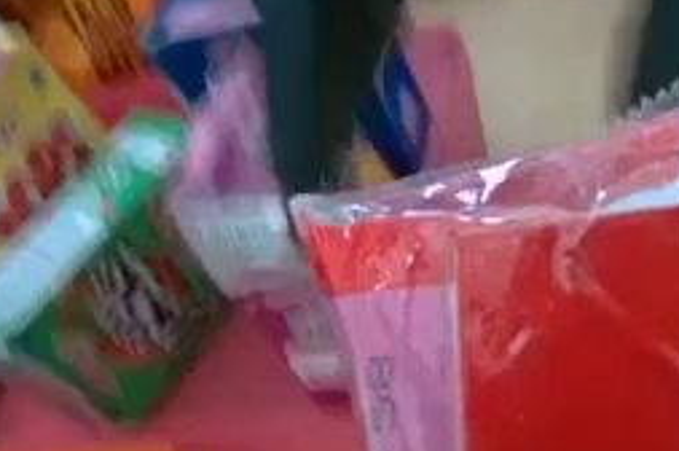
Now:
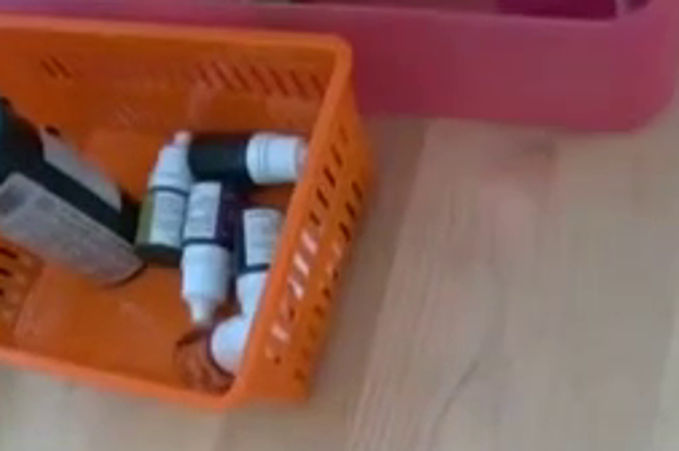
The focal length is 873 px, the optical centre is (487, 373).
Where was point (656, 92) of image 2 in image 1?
hidden
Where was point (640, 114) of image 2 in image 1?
out of view
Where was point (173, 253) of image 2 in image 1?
out of view
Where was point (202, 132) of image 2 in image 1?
out of view
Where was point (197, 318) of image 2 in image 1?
out of view
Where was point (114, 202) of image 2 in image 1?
out of view
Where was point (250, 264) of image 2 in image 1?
out of view
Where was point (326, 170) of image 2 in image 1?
out of view
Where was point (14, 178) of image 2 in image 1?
out of view
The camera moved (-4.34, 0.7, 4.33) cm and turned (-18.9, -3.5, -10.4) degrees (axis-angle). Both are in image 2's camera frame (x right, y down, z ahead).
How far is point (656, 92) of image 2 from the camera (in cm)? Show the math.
In image 1: hidden, so can't triangulate
Estimated depth ≈ 26.6 cm
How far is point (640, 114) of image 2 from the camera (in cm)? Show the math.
In image 1: out of view, so can't triangulate
Estimated depth ≈ 27.1 cm
